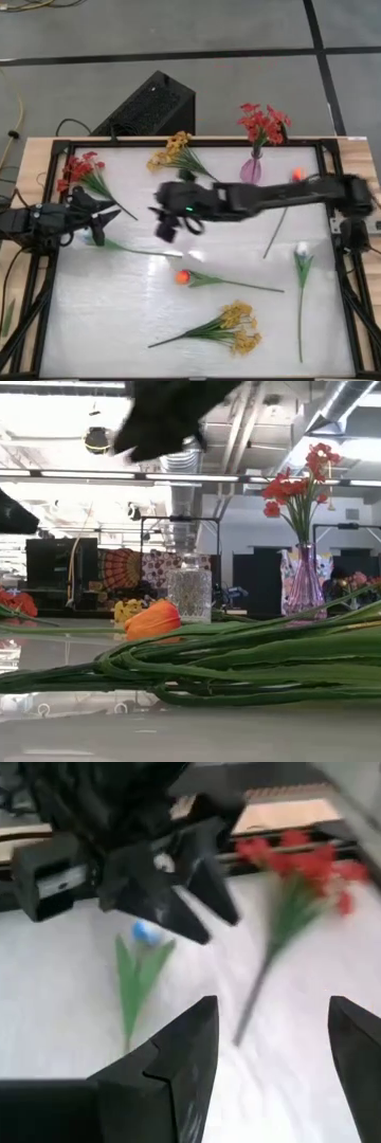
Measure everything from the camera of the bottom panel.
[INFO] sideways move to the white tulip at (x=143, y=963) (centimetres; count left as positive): 11.2
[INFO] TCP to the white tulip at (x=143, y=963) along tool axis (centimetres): 22.5
